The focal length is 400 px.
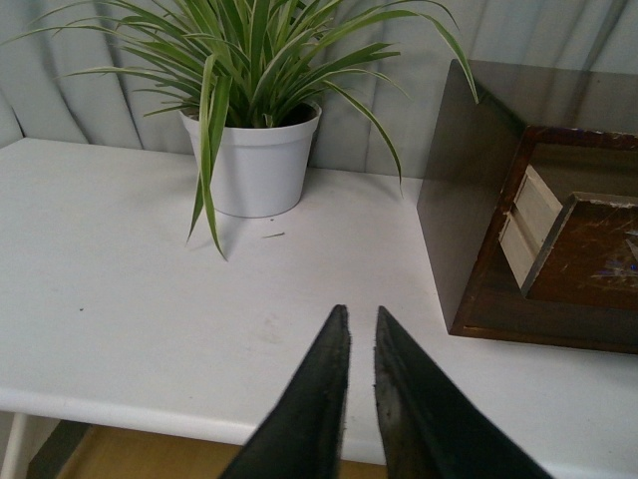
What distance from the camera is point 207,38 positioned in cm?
43.9

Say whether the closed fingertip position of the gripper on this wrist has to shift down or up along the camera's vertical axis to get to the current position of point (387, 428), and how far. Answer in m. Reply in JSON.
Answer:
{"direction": "down", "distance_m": 0.022}

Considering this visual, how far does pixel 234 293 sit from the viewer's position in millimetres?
442

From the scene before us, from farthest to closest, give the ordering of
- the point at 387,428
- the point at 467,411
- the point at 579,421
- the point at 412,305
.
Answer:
the point at 412,305, the point at 579,421, the point at 387,428, the point at 467,411

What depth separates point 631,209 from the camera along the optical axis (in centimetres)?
22.5

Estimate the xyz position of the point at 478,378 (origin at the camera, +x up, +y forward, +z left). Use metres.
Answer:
(-0.121, 0.357, -0.145)

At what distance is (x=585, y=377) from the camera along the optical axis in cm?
36.2

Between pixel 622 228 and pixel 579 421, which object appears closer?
pixel 622 228

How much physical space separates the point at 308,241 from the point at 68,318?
11.29 inches

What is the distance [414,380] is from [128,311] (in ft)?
1.328

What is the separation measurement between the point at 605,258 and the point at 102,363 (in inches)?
15.91

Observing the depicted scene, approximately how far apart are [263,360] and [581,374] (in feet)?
0.966

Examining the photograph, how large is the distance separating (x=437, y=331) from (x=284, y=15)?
1.331ft

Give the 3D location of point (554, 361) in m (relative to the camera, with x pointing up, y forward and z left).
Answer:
(-0.111, 0.375, -0.224)

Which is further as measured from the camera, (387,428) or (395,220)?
(395,220)

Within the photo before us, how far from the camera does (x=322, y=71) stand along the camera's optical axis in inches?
20.22

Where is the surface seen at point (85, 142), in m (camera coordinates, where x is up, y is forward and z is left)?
(0.202, 0.774, 0.458)

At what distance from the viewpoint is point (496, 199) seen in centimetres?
31.7

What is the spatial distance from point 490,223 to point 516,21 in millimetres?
387

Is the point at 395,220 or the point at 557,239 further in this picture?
the point at 395,220

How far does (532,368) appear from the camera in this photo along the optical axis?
36.8 centimetres

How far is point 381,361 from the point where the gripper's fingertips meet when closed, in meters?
0.016

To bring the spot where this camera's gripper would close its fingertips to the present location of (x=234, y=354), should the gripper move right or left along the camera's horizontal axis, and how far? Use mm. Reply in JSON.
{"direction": "left", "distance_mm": 89}

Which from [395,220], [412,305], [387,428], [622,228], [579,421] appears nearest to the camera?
[387,428]

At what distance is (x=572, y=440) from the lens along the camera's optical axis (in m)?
0.315

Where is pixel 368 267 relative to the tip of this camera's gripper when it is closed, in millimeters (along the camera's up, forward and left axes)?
(-10, 395, -52)

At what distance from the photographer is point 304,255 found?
1.667 feet
